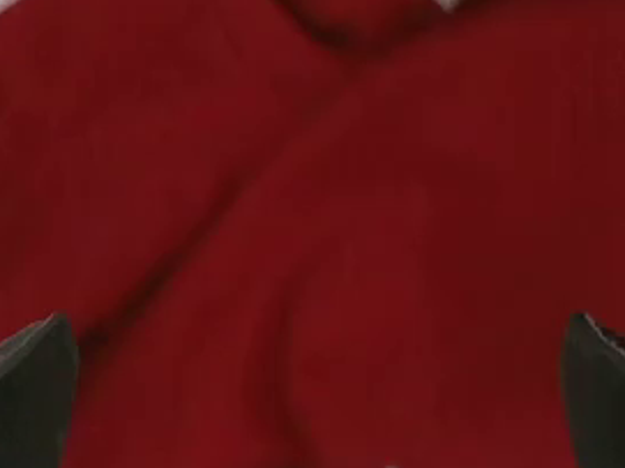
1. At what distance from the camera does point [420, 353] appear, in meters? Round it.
approx. 0.26 m
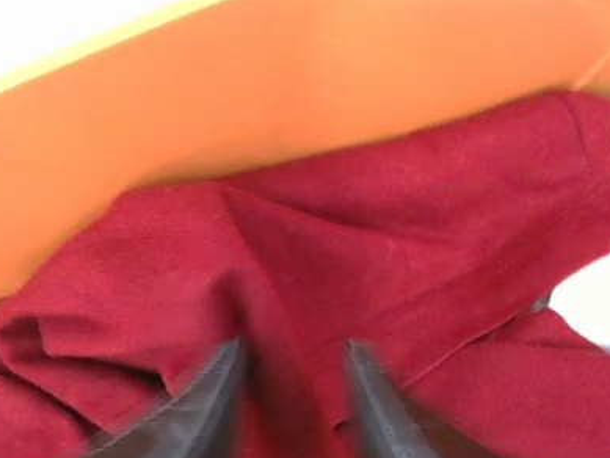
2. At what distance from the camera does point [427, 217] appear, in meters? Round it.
approx. 0.21 m
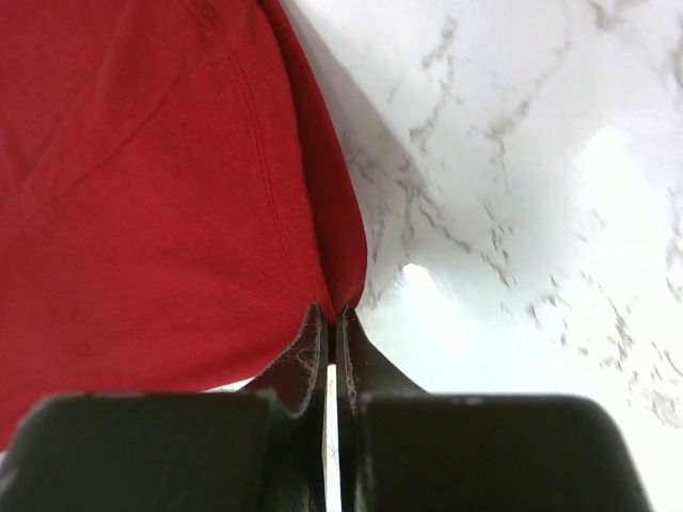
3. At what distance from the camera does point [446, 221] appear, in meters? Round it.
approx. 0.16 m
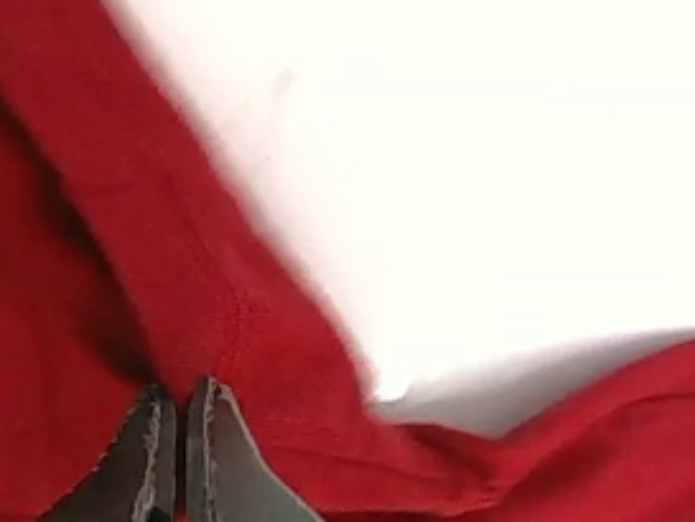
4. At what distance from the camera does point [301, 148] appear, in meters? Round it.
approx. 0.21 m
